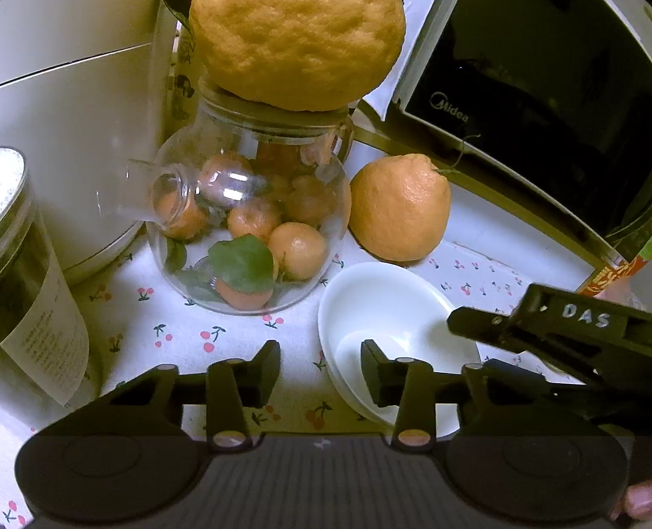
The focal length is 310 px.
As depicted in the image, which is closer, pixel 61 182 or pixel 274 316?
pixel 61 182

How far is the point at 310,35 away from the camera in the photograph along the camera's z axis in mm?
84

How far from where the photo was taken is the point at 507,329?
0.421ft

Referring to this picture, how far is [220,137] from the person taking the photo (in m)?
0.142

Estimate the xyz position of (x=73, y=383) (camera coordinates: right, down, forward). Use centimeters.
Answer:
(-11.5, 5.3, 9.9)

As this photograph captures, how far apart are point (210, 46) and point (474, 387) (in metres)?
0.149

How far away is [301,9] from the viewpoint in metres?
0.077

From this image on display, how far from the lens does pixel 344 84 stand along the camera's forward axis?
0.356ft

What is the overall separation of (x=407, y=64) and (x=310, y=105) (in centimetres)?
17.7

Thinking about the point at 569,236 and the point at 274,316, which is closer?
the point at 274,316

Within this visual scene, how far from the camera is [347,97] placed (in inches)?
4.77

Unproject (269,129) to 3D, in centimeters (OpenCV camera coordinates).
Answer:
(-2.6, -6.3, 13.4)

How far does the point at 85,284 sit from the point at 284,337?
142 mm

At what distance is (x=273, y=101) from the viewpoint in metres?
0.115

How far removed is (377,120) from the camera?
33.9cm

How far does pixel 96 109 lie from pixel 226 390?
139 mm

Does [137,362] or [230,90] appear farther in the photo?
[137,362]
